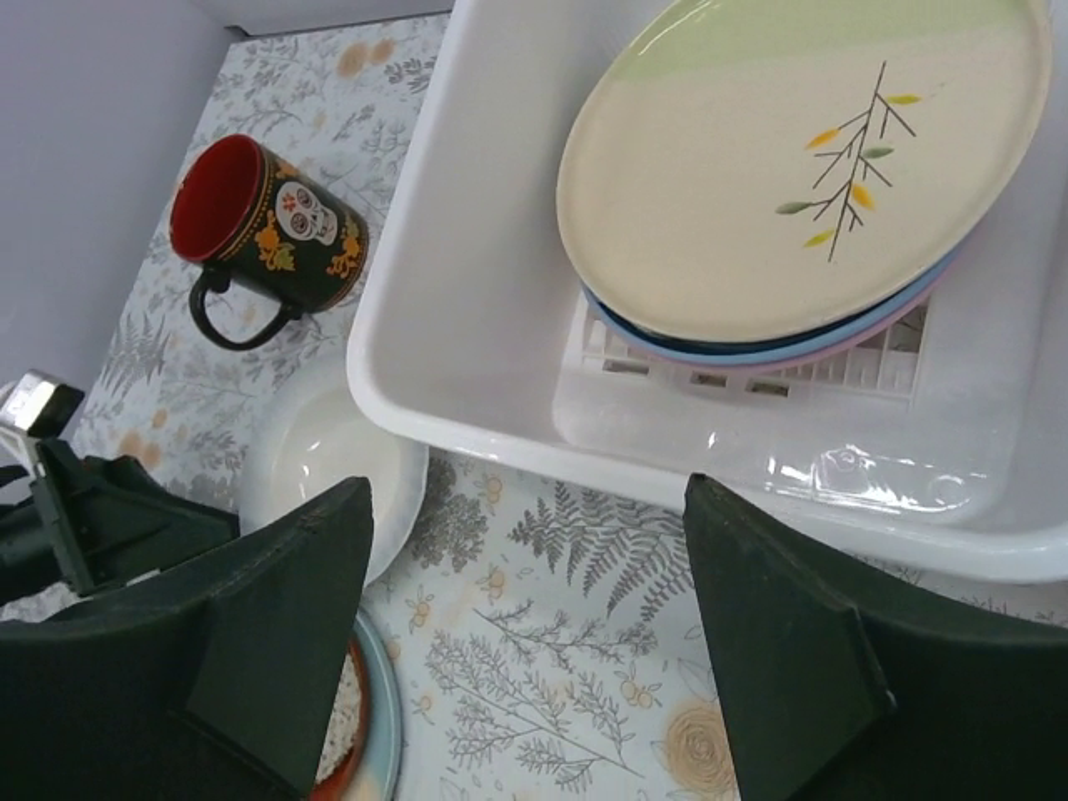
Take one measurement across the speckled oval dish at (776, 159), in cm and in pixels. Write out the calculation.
Physical span: about 20.1 cm
Edges: (561, 171), (1013, 171)
Apparent span = 1013 - 561 = 452 px
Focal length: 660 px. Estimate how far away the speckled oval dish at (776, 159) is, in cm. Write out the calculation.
Depth = focal length * physical span / apparent span = 660 * 20.1 / 452 = 29.3 cm
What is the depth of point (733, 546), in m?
0.11
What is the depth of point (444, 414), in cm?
30.7
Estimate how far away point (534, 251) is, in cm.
36.5
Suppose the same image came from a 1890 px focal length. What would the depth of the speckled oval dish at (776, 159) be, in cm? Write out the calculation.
Depth = focal length * physical span / apparent span = 1890 * 20.1 / 452 = 84.0 cm
